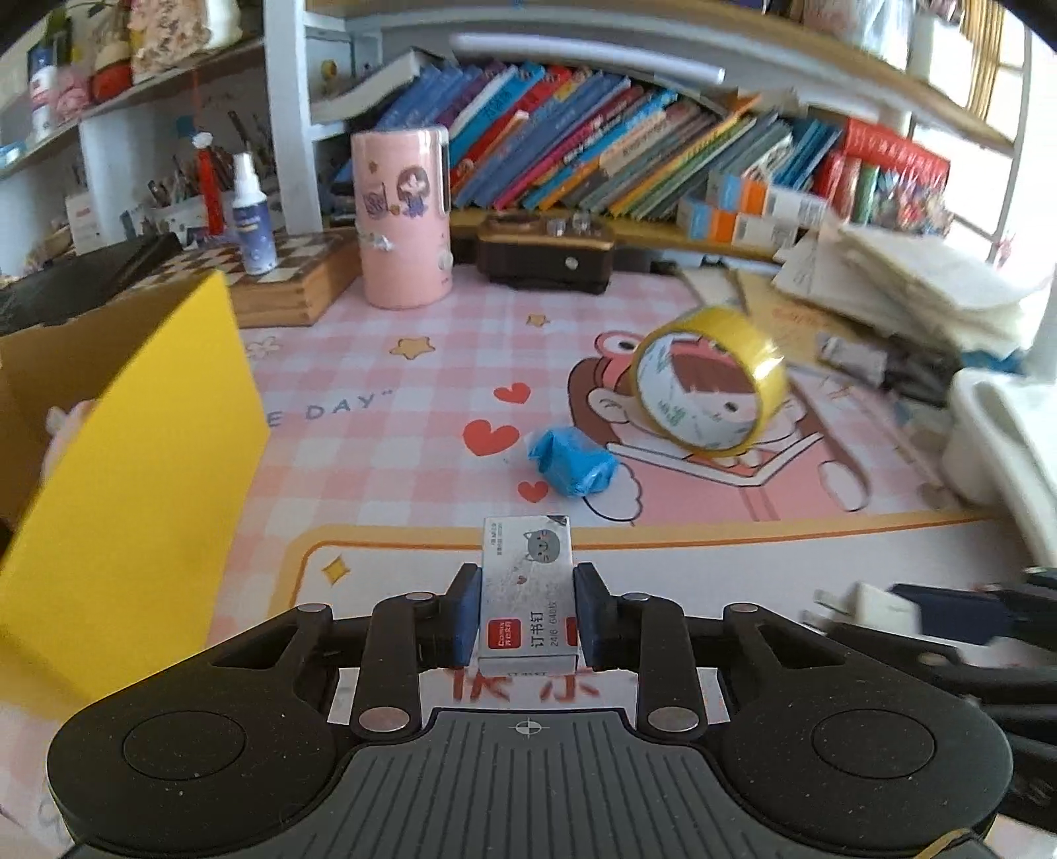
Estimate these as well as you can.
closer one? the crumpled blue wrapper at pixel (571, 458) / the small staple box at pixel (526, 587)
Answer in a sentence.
Between the small staple box at pixel (526, 587) and the crumpled blue wrapper at pixel (571, 458), the nearer to the camera turns out to be the small staple box.

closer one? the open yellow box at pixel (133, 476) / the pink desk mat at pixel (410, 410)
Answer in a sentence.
Between the pink desk mat at pixel (410, 410) and the open yellow box at pixel (133, 476), the nearer to the camera turns out to be the open yellow box.

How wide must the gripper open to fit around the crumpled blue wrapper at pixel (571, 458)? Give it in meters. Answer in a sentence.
The crumpled blue wrapper at pixel (571, 458) measures 0.044 meters across.

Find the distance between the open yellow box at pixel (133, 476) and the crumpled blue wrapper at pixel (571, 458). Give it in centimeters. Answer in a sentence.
The direct distance between the open yellow box at pixel (133, 476) and the crumpled blue wrapper at pixel (571, 458) works out to 20.4 centimeters.

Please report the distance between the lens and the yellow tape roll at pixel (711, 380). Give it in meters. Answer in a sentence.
In camera coordinates, the yellow tape roll at pixel (711, 380) has a depth of 0.355 meters.

